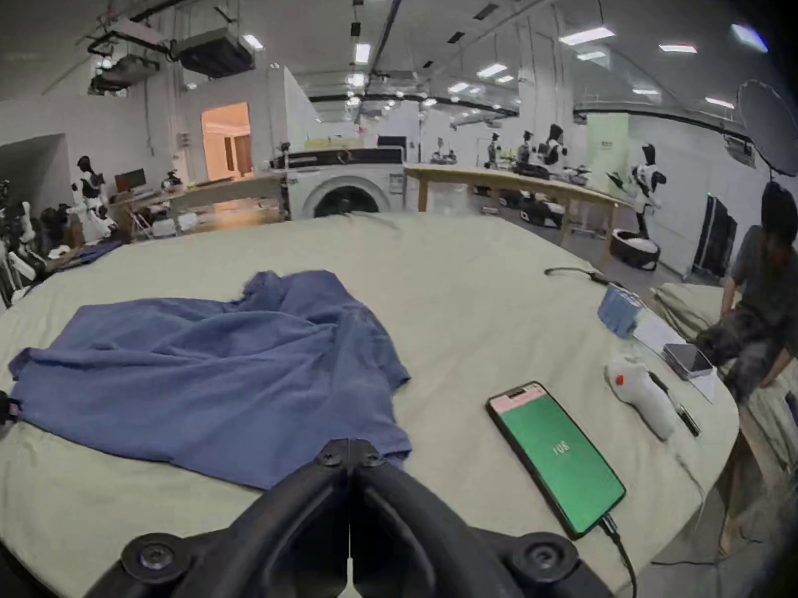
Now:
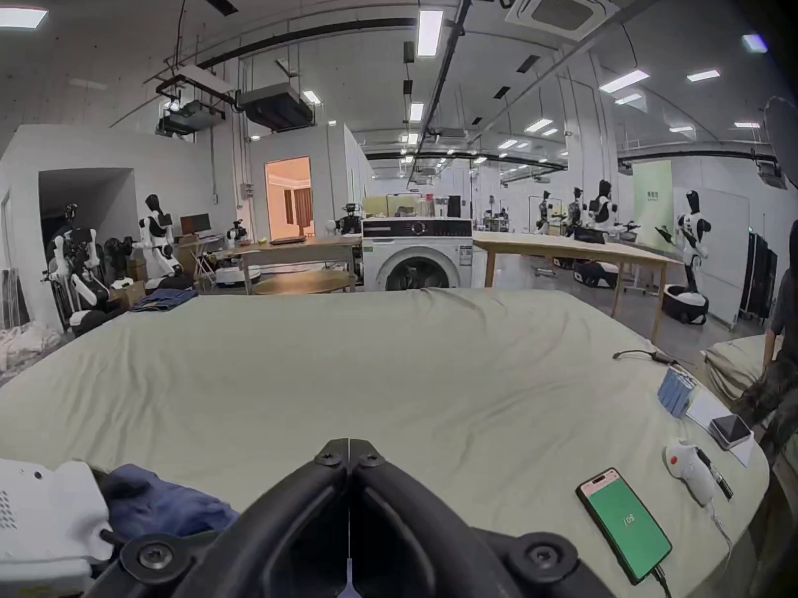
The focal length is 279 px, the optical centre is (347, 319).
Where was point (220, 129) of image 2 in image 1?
[154, 80]
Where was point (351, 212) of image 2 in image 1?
[285, 151]
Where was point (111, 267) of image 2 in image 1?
[48, 238]
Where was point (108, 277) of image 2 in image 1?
[45, 249]
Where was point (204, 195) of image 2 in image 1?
[139, 150]
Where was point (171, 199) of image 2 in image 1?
[105, 159]
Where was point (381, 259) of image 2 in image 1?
[307, 191]
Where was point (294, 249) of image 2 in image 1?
[221, 188]
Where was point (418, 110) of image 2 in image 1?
[365, 52]
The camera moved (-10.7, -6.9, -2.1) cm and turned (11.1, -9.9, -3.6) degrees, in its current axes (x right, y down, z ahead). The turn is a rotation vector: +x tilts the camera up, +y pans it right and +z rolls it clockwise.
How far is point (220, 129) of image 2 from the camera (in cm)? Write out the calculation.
In image 1: (154, 80)
Lens distortion: too large to triangulate
Depth by eye ≈ 487.2 cm
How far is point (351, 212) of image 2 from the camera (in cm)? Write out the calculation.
In image 1: (285, 151)
Lens distortion: too large to triangulate
Depth by eye ≈ 275.5 cm
